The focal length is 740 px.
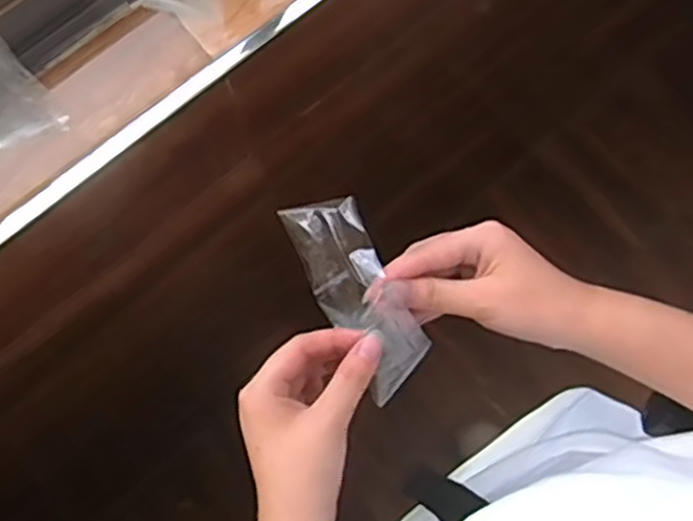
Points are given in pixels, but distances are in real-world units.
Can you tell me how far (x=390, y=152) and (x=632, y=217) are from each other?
548mm

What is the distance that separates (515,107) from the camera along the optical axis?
1552mm

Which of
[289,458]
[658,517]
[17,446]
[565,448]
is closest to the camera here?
[658,517]

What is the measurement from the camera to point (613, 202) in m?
1.592

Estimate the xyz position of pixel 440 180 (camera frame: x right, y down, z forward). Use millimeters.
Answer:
(197, -167, 1552)

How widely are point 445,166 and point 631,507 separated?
1244mm

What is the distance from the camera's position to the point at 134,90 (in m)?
0.534

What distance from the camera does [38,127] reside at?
0.436m

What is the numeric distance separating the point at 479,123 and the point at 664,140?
17.07 inches

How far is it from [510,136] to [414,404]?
1.949 feet

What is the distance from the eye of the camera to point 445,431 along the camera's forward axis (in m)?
1.423

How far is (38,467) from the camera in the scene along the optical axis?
4.323ft

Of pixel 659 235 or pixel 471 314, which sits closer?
pixel 471 314

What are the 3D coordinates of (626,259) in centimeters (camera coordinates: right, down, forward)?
(58.4, -0.1, 154.3)

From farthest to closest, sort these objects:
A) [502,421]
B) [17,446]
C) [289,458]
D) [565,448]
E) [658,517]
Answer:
[502,421] → [17,446] → [565,448] → [289,458] → [658,517]

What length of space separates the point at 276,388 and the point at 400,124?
1.165 metres

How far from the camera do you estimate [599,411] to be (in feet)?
1.844

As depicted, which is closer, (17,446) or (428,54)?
(17,446)

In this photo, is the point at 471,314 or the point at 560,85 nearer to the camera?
the point at 471,314

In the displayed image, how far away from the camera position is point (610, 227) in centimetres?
156.9

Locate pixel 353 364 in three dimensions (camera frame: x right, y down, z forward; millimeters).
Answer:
(4, 58, 411)

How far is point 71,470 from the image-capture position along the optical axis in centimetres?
136.0

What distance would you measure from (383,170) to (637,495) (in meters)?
1.231
